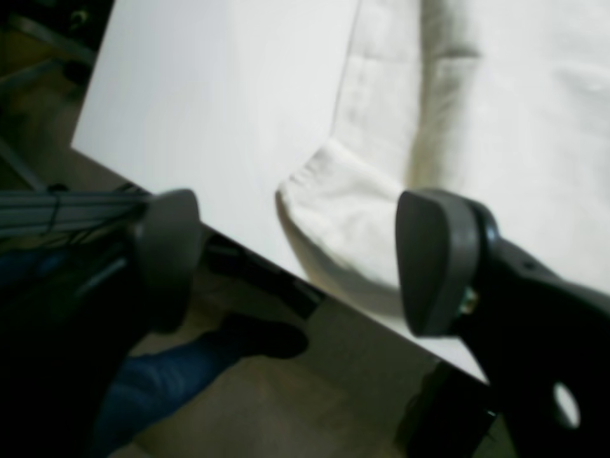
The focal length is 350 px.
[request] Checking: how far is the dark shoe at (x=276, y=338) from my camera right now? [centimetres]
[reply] 99.6 centimetres
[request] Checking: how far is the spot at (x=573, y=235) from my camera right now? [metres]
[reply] 0.170 metres
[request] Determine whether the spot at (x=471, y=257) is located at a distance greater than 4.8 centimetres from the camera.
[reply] yes
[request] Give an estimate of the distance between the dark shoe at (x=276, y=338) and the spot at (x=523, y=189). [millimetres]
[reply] 909 millimetres
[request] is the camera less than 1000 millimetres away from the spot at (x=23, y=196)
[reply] yes
